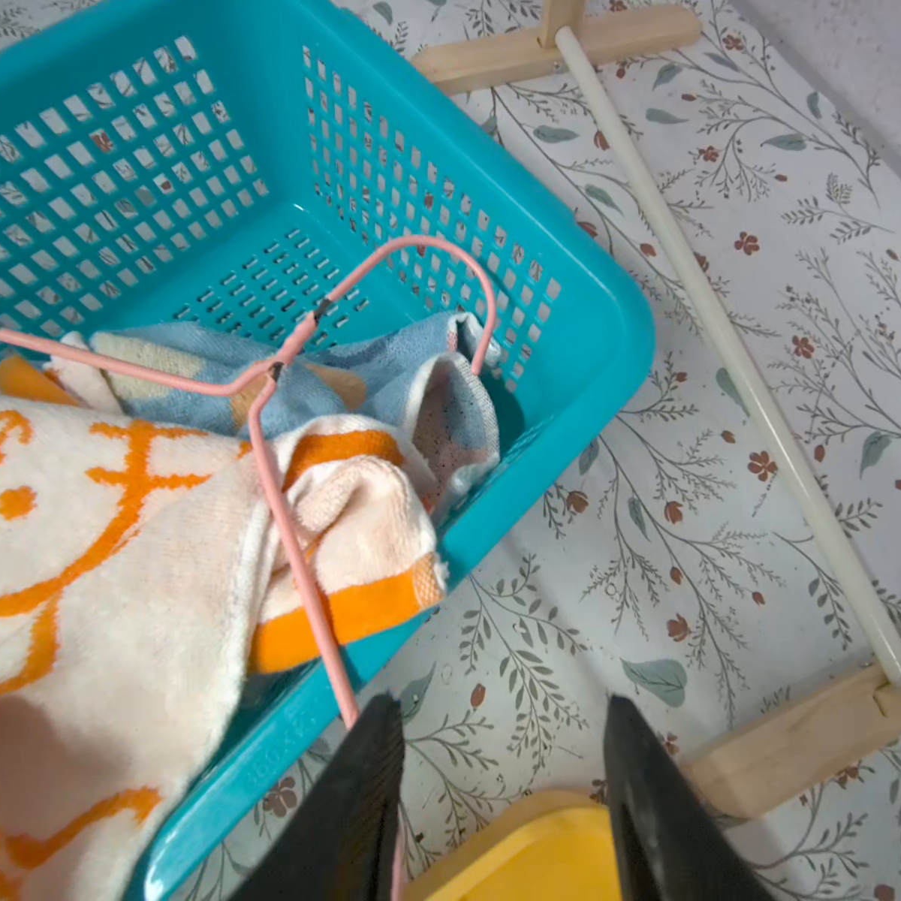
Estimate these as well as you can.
For a straight-on approach to the blue basket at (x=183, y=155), shift the end effector 6.4 inches left and 3.7 inches up.
